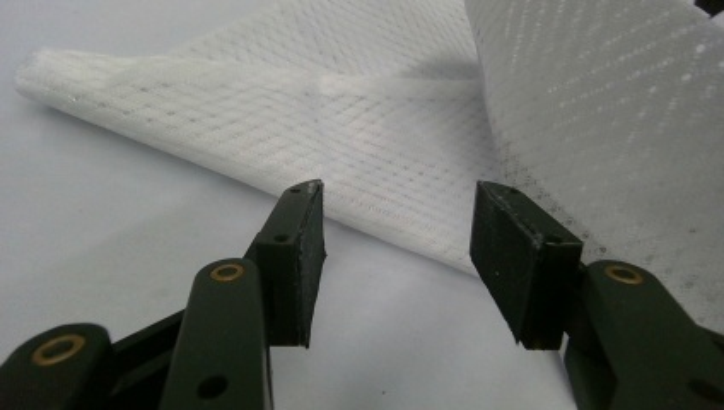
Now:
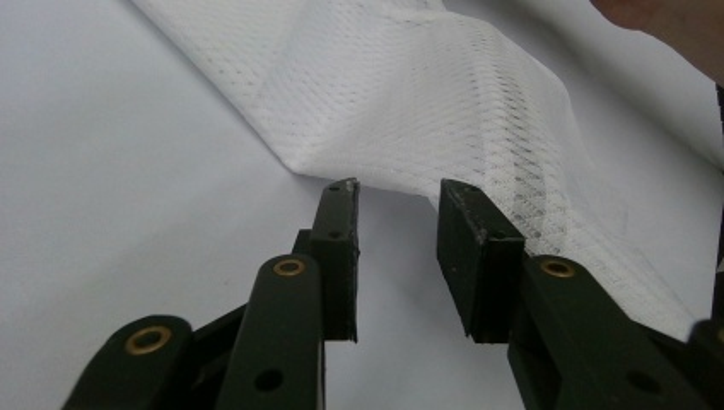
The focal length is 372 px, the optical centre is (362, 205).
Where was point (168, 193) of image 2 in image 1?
[392, 138]
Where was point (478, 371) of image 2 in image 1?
hidden
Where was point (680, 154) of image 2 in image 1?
out of view
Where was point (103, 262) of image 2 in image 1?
[351, 184]
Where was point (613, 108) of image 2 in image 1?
out of view
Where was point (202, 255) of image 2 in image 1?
[421, 192]
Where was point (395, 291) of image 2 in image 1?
hidden
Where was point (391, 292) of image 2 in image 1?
hidden
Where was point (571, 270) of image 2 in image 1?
on the gripper
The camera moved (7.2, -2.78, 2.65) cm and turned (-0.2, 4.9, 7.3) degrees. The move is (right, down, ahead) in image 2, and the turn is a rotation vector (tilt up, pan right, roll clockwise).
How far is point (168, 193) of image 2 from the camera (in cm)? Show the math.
Match in image 1: (392, 138)
Lens distortion: small
With the camera's turn undone = (392, 138) rotated by (0.2, -4.9, -7.3) degrees = (351, 136)
Parallax in x = 351 - 168 = 183 px
Pixels from centre = 351 - 362 = -11 px
Depth = (focal length * move right - pixels from centre * move ahead) / parallax = (372 * 7.2 - (-11) * 2.65) / 183 = (2678.4 - (-29.15)) / 183 = 2707.55 / 183 = 14.8 cm
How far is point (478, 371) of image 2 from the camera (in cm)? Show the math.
Match in image 1: hidden, so can't triangulate
Depth ~ 15.6 cm
